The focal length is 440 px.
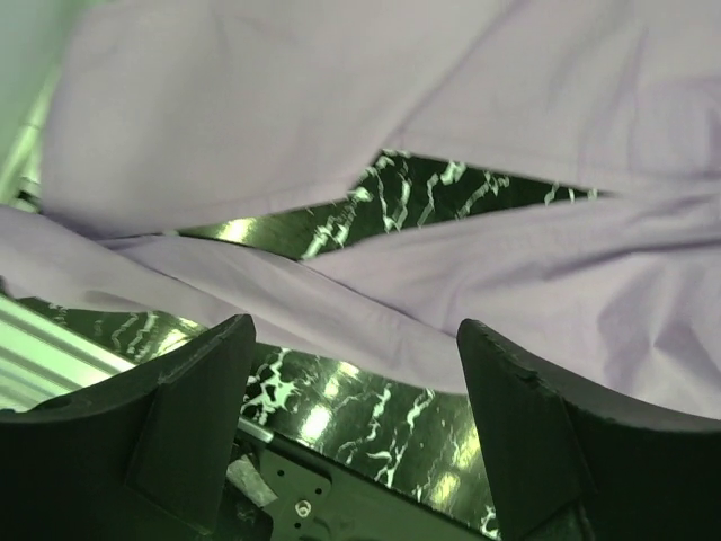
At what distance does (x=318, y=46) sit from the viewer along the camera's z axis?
364mm

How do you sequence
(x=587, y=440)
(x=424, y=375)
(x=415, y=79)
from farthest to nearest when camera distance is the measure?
(x=424, y=375) → (x=415, y=79) → (x=587, y=440)

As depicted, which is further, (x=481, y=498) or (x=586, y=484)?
(x=481, y=498)

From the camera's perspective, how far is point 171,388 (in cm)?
8.9

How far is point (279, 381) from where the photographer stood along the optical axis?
0.401 metres

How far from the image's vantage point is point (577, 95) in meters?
0.385

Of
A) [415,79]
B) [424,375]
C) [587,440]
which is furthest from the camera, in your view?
[424,375]

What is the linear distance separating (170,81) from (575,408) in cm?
38.8

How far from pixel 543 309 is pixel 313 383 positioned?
226 mm

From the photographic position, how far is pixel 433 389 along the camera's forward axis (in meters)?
0.413

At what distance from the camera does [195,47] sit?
35.7 centimetres

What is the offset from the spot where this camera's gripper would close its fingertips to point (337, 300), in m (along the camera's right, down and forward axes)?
(-0.020, 0.004, 0.243)

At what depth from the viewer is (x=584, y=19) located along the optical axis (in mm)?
374

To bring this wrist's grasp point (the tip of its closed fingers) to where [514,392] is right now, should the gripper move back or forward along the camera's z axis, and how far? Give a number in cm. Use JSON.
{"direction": "back", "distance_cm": 4.8}

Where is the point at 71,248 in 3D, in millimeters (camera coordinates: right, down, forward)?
(-213, -19, 318)

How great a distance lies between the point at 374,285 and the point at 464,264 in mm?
85

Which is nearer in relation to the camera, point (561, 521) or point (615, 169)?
point (561, 521)

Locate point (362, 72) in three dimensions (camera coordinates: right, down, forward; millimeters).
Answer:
(0, -169, 367)

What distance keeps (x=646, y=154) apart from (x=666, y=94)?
0.183ft

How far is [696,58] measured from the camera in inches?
15.28

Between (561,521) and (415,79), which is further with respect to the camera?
(415,79)

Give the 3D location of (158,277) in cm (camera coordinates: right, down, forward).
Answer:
(-15.3, 0.2, 32.8)

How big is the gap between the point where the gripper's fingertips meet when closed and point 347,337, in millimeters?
251

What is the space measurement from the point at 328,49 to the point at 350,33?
0.023m

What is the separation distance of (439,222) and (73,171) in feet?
1.028

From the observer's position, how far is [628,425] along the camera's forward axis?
0.064 metres

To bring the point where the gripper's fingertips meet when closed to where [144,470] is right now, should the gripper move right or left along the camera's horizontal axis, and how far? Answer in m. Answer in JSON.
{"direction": "left", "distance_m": 0.037}
